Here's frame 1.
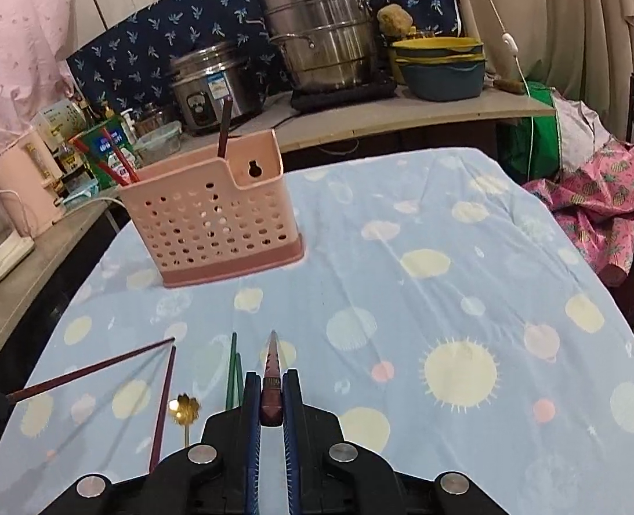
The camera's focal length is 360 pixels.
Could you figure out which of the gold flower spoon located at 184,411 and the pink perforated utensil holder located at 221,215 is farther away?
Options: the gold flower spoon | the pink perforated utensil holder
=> the pink perforated utensil holder
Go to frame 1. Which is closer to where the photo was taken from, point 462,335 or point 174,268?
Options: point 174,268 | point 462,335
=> point 462,335
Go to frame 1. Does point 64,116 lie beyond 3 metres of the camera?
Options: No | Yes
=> No
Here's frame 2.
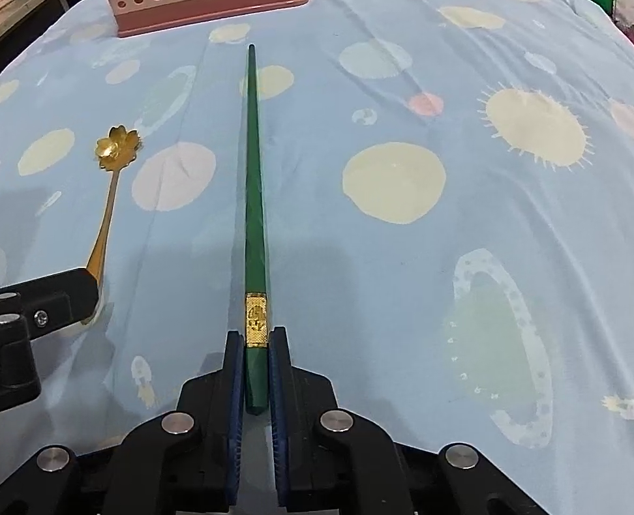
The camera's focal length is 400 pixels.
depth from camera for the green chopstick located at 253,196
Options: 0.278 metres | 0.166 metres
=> 0.166 metres
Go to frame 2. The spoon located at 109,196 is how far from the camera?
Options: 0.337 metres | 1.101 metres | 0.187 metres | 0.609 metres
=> 0.187 metres
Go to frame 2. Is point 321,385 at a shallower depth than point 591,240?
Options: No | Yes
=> Yes
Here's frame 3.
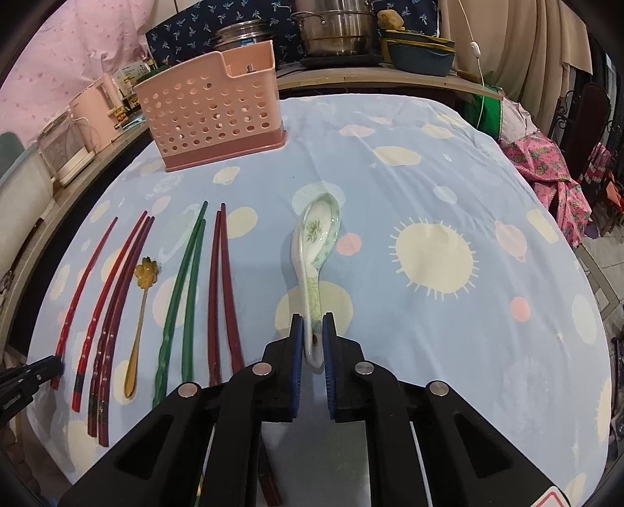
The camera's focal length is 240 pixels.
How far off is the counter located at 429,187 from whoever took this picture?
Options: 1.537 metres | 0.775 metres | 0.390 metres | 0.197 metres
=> 0.197 metres
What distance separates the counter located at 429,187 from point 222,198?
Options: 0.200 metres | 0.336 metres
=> 0.200 metres
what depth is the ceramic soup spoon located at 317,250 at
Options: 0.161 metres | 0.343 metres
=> 0.161 metres
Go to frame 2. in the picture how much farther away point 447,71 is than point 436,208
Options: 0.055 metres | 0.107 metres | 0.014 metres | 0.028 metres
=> 0.055 metres
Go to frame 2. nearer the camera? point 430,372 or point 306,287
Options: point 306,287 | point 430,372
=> point 430,372
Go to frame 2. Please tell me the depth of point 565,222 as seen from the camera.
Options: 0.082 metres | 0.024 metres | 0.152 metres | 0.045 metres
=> 0.152 metres
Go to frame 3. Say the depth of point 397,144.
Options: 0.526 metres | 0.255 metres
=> 0.255 metres
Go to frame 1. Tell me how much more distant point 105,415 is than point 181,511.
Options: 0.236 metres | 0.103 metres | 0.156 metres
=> 0.236 metres
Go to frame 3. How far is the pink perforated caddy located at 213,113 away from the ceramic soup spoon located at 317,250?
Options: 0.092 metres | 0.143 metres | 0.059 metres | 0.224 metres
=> 0.224 metres
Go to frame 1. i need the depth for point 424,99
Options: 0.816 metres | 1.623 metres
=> 0.816 metres
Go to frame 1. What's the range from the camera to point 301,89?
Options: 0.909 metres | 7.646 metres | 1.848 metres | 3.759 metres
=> 0.909 metres
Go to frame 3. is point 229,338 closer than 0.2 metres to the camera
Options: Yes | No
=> Yes
